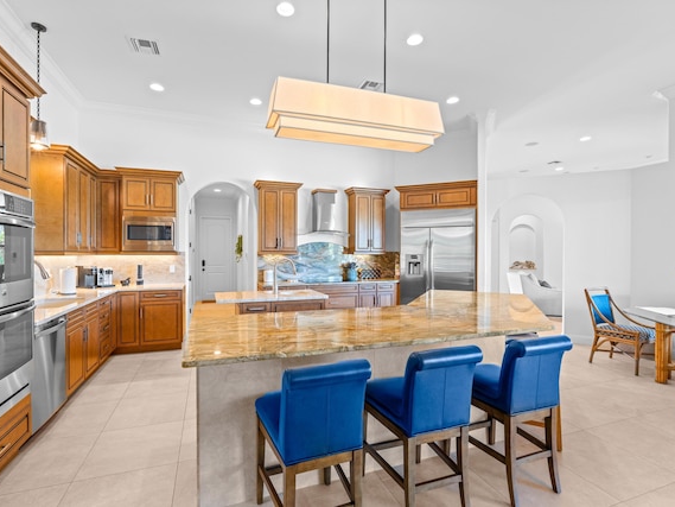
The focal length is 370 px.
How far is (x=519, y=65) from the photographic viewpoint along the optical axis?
13.2ft

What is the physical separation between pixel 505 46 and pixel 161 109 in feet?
14.4

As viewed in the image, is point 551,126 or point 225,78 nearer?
point 225,78

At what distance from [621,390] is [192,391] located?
4314 millimetres

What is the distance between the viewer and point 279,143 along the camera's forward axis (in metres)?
6.09

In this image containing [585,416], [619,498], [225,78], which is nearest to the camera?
[619,498]

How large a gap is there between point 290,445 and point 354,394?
0.34m

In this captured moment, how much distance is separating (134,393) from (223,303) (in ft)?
3.88

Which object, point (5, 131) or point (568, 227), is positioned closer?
point (5, 131)

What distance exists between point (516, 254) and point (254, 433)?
37.7 feet

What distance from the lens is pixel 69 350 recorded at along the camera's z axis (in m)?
3.18

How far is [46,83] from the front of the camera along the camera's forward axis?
13.2 ft

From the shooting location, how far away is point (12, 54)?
3320 millimetres

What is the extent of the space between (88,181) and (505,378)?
16.1ft

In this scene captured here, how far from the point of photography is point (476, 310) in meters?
2.84

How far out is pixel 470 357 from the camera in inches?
70.4

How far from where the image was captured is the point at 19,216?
2255 millimetres

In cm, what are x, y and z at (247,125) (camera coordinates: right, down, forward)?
(-141, -199, 578)

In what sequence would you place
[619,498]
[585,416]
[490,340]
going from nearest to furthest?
[619,498]
[490,340]
[585,416]

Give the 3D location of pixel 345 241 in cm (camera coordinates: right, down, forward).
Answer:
(13, -20, 648)

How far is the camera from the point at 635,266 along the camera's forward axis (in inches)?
209

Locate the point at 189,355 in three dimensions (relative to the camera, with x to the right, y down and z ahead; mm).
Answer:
(-641, 440, 1591)

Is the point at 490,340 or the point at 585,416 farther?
the point at 585,416
